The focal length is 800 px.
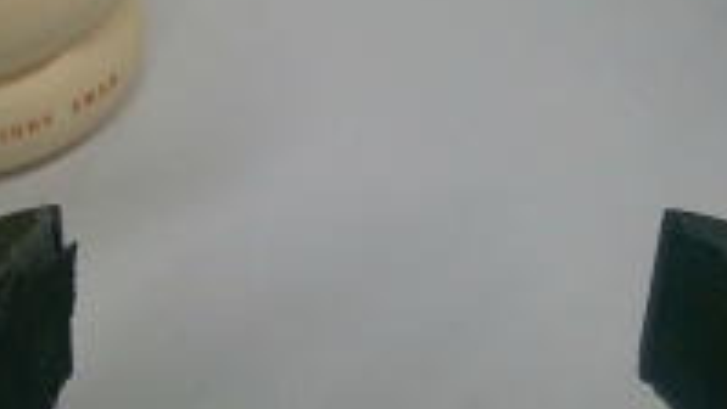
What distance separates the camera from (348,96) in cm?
25.7

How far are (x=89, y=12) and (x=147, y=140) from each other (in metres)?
0.047

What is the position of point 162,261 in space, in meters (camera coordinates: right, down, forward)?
(-0.053, 0.015, 0.206)

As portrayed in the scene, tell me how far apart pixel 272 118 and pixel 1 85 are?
8.2 cm

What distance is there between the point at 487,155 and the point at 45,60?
132 millimetres

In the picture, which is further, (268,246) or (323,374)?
(268,246)

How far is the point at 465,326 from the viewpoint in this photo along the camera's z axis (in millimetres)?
208

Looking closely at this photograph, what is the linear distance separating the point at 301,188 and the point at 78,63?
0.232 ft

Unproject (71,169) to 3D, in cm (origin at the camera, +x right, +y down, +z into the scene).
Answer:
(-8.4, -1.0, 22.1)

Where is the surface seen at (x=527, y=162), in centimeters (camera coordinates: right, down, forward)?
(5.0, -1.3, 24.9)

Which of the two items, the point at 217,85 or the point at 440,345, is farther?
the point at 217,85

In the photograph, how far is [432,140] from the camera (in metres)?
0.250

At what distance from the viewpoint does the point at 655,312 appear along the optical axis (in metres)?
0.096

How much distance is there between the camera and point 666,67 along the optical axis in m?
0.289

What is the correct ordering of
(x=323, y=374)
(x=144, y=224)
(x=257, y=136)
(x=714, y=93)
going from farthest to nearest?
(x=714, y=93), (x=257, y=136), (x=144, y=224), (x=323, y=374)

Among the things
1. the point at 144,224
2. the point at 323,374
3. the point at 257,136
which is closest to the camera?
the point at 323,374

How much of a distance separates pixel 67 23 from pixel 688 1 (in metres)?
0.237

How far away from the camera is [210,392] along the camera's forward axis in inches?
7.28

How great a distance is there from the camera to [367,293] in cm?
21.0

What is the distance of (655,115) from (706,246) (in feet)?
0.641

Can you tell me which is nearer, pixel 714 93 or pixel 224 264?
pixel 224 264

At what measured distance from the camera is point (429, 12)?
292mm

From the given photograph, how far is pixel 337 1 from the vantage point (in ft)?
0.950
